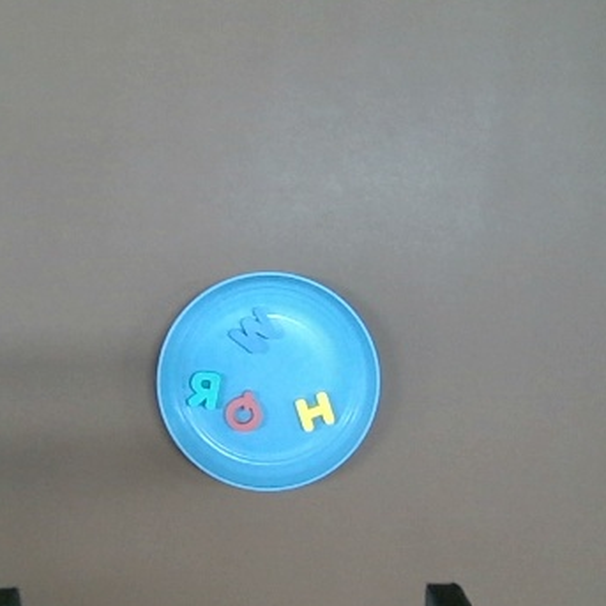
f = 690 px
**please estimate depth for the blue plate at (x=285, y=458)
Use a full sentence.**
From the lens, the blue plate at (x=285, y=458) is about 62.5 cm away.

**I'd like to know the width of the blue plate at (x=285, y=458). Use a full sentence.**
The blue plate at (x=285, y=458) is approximately 19.8 cm in width.

